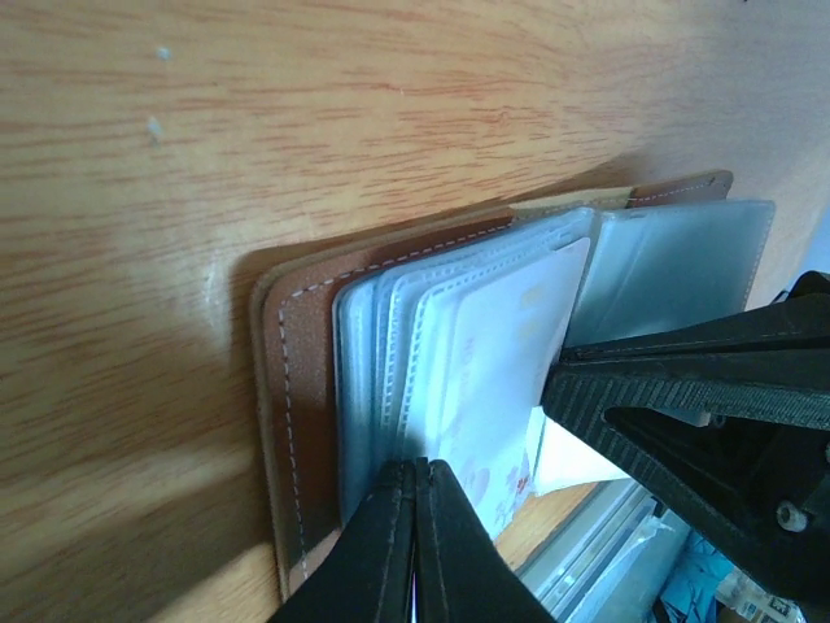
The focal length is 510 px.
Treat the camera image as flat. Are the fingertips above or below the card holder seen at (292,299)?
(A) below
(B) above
A
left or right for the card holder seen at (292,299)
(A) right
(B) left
B
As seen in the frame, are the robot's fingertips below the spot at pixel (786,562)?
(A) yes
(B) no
B
